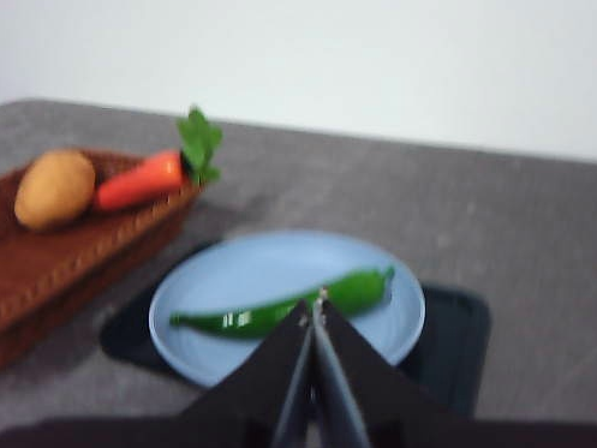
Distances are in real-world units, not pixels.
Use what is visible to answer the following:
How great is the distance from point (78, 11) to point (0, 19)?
7.01 inches

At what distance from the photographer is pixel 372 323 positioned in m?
0.408

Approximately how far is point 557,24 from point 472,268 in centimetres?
34.5

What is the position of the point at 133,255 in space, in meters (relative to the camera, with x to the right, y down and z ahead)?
(-0.142, 0.027, 0.475)

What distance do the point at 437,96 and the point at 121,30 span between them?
511mm

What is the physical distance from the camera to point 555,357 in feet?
1.251

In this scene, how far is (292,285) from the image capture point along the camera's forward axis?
45.4 centimetres

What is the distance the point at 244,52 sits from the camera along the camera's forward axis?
2.636 ft

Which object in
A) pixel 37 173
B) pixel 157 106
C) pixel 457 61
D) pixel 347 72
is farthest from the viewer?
pixel 157 106

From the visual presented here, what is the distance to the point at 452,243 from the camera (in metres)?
0.521

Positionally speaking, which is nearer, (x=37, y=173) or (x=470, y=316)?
(x=470, y=316)

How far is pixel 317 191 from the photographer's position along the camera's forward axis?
633mm

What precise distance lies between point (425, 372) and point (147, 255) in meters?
0.270

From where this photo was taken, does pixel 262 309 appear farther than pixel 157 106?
No

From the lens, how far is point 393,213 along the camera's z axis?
57.8cm

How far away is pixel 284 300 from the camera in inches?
15.54

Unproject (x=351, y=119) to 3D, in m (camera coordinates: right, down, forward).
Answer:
(0.077, -0.153, 0.786)

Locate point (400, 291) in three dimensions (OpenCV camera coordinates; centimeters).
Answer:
(7.9, 5.2, 42.1)

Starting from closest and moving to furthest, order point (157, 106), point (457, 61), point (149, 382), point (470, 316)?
1. point (149, 382)
2. point (470, 316)
3. point (457, 61)
4. point (157, 106)

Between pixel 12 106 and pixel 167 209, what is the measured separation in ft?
2.231

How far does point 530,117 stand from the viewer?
27.09 inches

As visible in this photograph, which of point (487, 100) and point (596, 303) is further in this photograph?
point (487, 100)

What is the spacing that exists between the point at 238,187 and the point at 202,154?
162mm
